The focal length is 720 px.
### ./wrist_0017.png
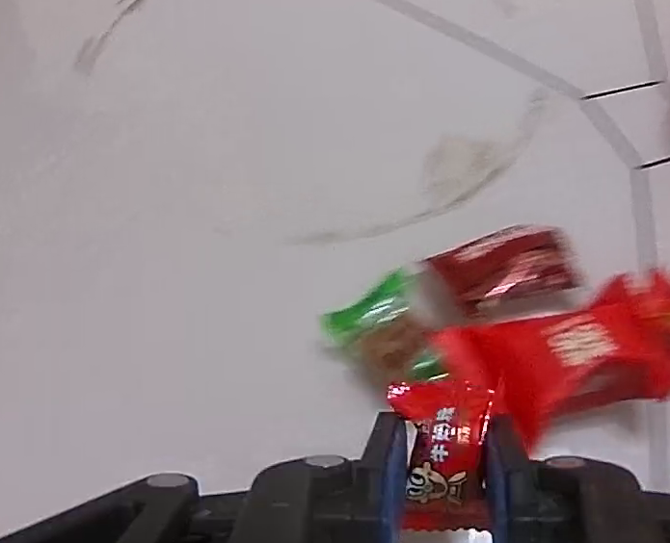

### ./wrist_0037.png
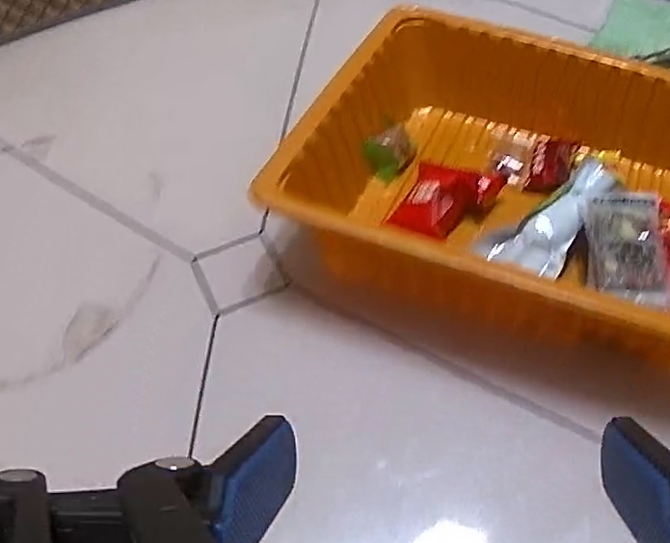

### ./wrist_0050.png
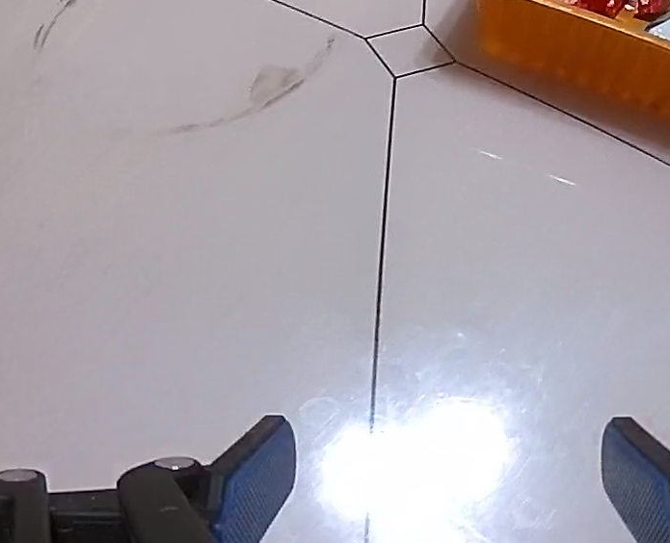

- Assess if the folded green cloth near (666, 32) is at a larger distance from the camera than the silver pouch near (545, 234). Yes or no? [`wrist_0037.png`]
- yes
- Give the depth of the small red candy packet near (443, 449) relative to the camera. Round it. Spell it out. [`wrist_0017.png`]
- fourteen centimetres
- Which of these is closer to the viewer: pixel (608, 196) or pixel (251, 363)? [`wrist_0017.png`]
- pixel (251, 363)
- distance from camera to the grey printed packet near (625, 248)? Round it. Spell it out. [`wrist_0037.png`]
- thirty-five centimetres
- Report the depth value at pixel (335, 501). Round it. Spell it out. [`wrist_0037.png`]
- thirty-two centimetres
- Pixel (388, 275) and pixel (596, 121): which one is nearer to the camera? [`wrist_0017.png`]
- pixel (388, 275)
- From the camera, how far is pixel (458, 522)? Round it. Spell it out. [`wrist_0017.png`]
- thirteen centimetres
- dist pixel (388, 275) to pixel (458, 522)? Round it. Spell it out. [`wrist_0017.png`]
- thirteen centimetres
